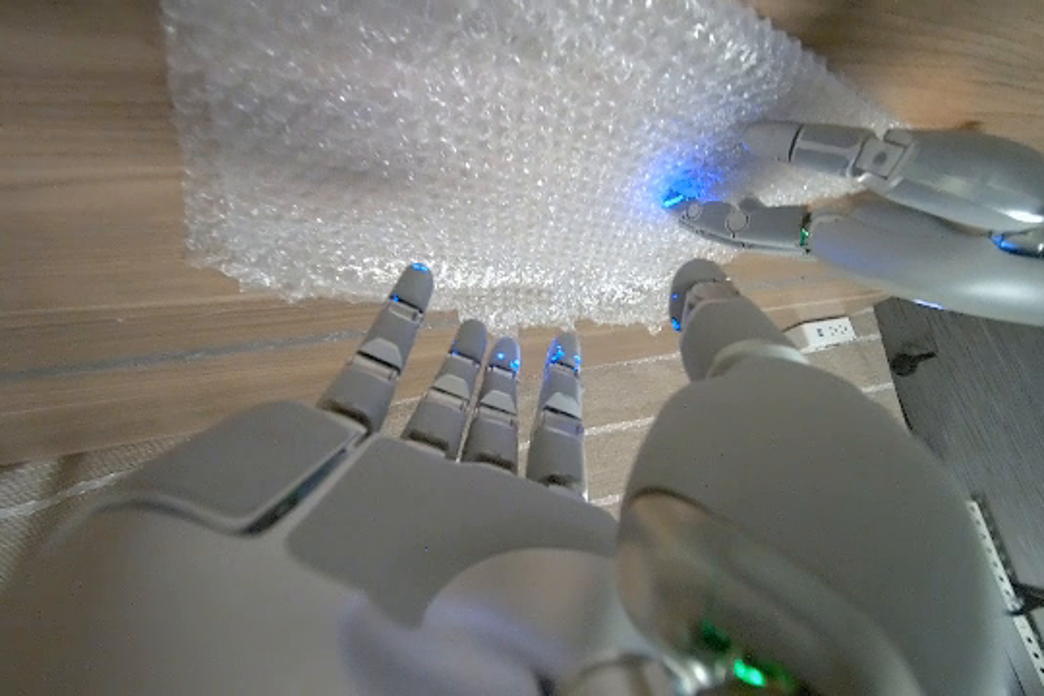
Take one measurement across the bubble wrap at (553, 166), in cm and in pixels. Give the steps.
Physical size: about 34.1 cm
Edges: (186, 166), (782, 166)
Apparent size = 782 - 186 = 596 px
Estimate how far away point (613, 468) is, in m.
0.735
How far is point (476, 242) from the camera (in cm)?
30.0
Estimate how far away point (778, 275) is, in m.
0.517
